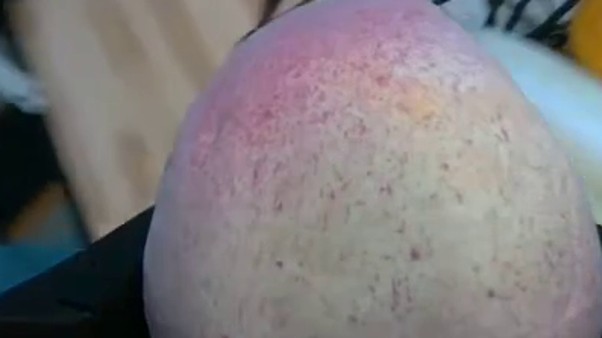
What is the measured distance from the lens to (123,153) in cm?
42.0

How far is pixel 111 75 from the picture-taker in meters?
0.42

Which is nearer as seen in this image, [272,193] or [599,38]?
[272,193]

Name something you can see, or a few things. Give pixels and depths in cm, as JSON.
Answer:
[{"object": "pink fruit", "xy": [381, 209], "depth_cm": 6.0}]

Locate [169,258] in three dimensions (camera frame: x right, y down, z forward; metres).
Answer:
(-0.018, 0.012, 0.067)

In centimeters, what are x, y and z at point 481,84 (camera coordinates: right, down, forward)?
(2.5, -1.2, 6.7)

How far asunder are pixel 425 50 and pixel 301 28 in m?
0.02

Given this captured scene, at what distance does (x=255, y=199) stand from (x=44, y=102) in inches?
18.88

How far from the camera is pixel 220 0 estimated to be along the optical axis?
13.83 inches

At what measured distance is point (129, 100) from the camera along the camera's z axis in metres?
0.41

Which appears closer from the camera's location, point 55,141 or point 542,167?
point 542,167

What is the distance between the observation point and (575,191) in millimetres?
68

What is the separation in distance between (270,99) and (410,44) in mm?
21

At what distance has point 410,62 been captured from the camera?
0.07 metres

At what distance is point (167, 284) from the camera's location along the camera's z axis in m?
0.07

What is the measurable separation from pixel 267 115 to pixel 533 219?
0.118ft

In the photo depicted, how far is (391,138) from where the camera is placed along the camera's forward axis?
0.200 feet

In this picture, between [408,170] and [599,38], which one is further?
[599,38]
